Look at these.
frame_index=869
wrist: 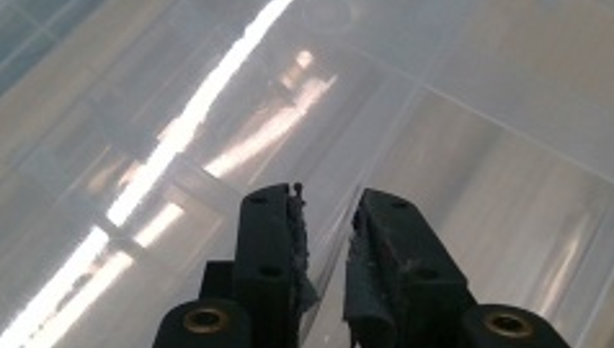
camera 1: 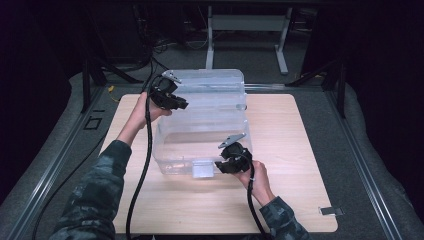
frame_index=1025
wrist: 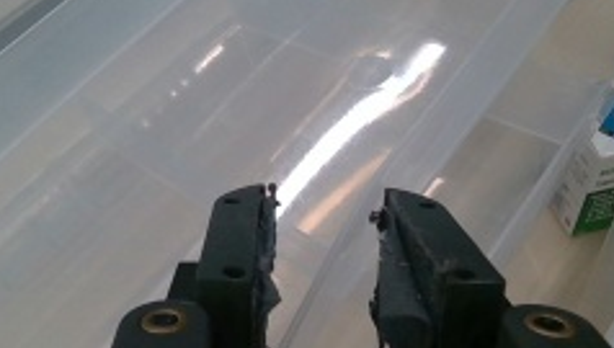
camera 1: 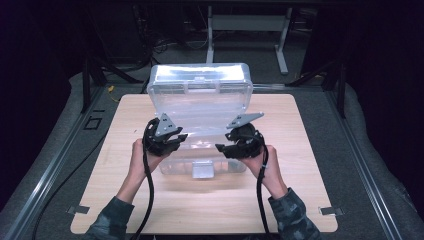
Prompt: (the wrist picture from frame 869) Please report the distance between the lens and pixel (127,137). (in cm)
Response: Roughly 34.4 cm.

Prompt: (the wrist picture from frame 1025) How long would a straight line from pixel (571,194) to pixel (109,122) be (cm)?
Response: I get 26.2 cm.

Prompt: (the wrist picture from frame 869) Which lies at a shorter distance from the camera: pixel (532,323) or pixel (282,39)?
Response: Pixel (532,323) is in front.

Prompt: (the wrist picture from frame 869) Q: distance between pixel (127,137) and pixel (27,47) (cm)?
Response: Around 10.5 cm, point to point.

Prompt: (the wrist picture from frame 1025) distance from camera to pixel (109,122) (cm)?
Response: The camera is 34.4 cm from pixel (109,122).

